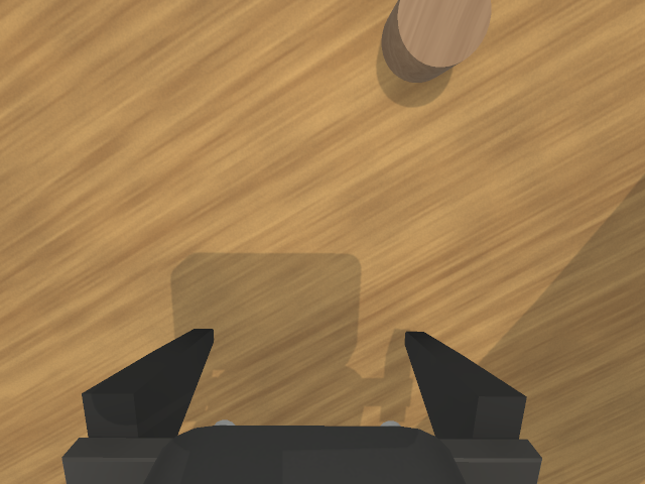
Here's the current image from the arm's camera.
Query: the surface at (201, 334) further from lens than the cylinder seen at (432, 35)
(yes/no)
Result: yes
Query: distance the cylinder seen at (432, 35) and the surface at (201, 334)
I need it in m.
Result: 0.122 m
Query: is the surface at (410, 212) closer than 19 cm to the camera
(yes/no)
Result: yes
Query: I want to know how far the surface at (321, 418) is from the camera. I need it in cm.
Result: 15.5 cm
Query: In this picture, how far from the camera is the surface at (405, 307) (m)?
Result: 0.142 m
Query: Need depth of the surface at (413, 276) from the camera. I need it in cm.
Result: 13.8 cm
